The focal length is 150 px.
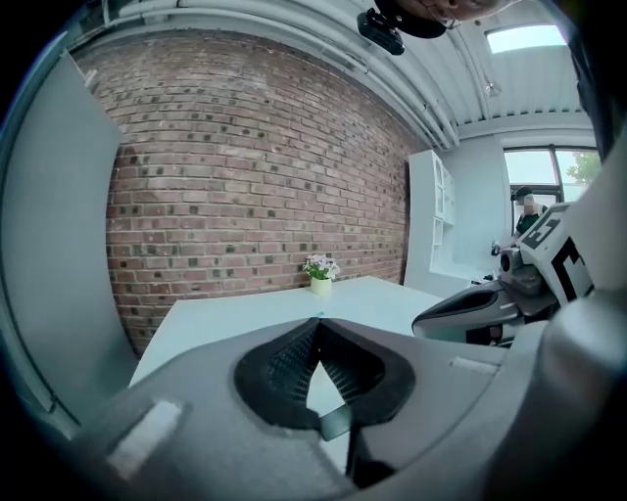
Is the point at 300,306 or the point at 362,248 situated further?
the point at 362,248

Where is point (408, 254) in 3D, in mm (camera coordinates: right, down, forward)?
(914, 68, 1319)

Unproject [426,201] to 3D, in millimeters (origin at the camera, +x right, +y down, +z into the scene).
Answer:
(1015, -430, 1130)

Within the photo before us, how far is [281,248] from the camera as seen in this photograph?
2.457ft

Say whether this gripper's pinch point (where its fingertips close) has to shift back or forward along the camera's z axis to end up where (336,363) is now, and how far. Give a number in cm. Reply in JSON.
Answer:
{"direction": "back", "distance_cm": 2.9}

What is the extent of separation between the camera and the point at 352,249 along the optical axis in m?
1.00

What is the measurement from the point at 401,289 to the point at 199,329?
99.8 centimetres

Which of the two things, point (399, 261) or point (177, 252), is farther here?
point (399, 261)

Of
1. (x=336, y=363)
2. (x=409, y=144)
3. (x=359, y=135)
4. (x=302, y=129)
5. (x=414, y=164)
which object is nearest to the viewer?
(x=336, y=363)

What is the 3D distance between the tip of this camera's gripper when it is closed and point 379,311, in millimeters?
564

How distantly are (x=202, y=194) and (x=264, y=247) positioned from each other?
1.225 ft

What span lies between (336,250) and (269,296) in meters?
0.49

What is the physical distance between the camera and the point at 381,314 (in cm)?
53.9

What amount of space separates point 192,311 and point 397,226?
5.118 feet

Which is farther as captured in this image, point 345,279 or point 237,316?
point 345,279

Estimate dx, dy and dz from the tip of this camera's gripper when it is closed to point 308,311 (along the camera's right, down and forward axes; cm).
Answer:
(-3.6, 20.0, 45.0)

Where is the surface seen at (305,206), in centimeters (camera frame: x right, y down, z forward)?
(-5.5, -22.5, 79.0)

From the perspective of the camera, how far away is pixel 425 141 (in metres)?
1.63

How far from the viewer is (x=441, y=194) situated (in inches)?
45.11

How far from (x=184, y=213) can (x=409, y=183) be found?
1.87m

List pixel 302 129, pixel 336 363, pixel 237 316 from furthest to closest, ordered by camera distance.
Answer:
pixel 302 129
pixel 237 316
pixel 336 363

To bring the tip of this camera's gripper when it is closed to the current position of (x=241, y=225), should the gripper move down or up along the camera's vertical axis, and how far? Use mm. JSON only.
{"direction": "up", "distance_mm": 158}

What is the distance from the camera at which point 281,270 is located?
0.76 metres

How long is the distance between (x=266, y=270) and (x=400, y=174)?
145.8 cm

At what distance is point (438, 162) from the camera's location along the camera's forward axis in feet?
3.58

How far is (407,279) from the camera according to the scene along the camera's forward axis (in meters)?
1.32

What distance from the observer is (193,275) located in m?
0.55
